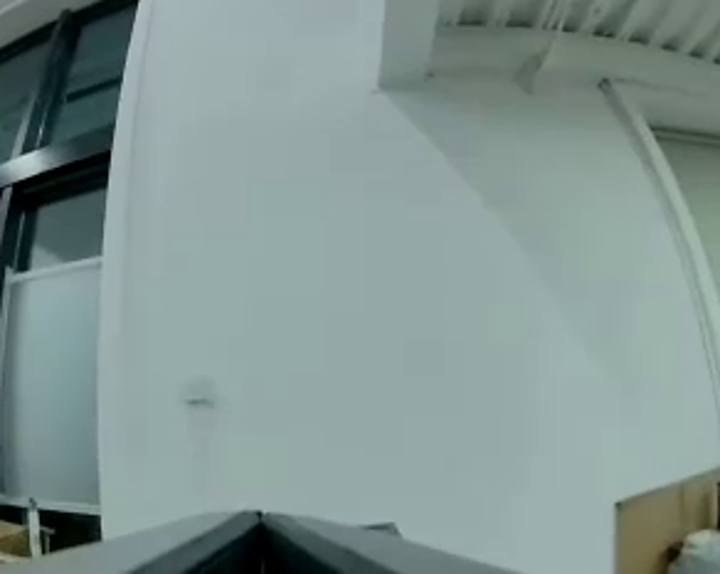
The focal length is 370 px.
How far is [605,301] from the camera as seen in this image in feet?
4.158

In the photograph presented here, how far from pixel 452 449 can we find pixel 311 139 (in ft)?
3.945

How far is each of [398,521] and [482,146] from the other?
135.0 centimetres

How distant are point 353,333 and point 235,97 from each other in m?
1.132

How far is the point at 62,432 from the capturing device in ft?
4.193

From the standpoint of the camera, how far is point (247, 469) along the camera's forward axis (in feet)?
3.334

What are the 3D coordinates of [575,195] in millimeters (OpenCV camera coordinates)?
(833, -356, 1403)

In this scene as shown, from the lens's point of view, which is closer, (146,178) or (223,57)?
(146,178)

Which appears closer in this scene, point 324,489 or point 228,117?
point 324,489

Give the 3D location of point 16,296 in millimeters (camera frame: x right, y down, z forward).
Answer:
(-1831, 0, 1478)

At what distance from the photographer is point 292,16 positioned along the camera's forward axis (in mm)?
1675

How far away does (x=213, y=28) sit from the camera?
1.642 m

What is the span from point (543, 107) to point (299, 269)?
1.274m

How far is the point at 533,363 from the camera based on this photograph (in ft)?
3.866

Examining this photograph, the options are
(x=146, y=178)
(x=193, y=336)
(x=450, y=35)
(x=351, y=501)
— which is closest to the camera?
(x=351, y=501)

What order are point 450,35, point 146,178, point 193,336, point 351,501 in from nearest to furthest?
point 351,501
point 193,336
point 146,178
point 450,35

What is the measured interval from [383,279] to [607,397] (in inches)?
33.55

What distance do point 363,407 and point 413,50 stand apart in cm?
132.6

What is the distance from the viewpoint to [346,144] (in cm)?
140.9

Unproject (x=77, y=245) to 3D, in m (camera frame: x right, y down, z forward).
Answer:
(-1.502, -0.272, 1.654)

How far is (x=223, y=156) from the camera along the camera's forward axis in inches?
53.95

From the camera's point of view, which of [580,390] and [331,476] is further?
[580,390]

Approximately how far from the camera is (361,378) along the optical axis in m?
1.130
